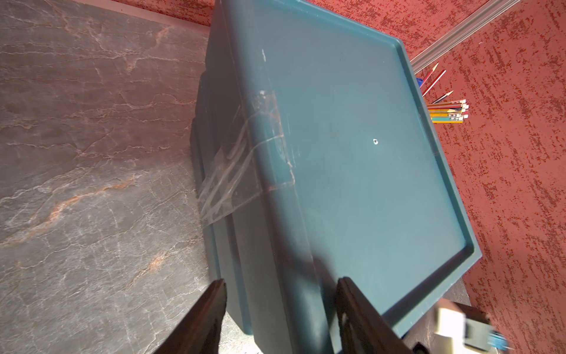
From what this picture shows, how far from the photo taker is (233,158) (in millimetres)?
127

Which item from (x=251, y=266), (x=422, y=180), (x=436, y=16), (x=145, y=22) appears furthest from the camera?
(x=436, y=16)

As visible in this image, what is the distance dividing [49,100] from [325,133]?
330 mm

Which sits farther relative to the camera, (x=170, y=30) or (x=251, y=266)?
(x=170, y=30)

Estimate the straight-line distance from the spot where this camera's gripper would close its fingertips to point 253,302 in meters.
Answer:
0.037

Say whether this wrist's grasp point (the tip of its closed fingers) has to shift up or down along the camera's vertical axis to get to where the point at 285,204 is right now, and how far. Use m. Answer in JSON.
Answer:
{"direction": "up", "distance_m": 0.038}

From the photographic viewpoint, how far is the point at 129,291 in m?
0.227

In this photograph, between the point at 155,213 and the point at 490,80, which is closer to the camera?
the point at 155,213

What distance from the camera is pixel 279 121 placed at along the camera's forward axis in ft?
0.335

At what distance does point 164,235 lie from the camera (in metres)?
0.256

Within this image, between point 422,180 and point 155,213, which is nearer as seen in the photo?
point 422,180

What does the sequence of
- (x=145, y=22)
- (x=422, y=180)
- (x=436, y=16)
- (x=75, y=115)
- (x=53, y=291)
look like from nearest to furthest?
(x=422, y=180), (x=53, y=291), (x=75, y=115), (x=145, y=22), (x=436, y=16)

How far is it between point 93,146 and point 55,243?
0.107 m

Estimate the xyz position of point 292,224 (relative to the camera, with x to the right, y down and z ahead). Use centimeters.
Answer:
(0.5, 2.0, 8.9)

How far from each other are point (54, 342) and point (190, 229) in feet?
0.493

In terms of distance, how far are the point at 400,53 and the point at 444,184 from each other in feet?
0.413

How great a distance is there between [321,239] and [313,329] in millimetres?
35

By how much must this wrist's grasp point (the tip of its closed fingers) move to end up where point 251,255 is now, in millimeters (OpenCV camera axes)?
(-17, -6, 23)

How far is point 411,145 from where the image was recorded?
16.9 centimetres

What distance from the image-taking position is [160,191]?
0.266 metres

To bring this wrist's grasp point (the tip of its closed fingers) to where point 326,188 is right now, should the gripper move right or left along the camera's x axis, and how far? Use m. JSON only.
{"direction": "right", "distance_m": 0.025}

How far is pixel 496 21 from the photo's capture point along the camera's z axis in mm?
506

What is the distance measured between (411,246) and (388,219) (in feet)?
0.085

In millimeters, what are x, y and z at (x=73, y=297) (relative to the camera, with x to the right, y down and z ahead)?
(-215, 118, 205)

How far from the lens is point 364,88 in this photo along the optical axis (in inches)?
6.15

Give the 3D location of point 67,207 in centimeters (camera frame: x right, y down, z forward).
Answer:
(-23.7, 3.3, 22.0)

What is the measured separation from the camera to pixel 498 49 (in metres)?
0.508
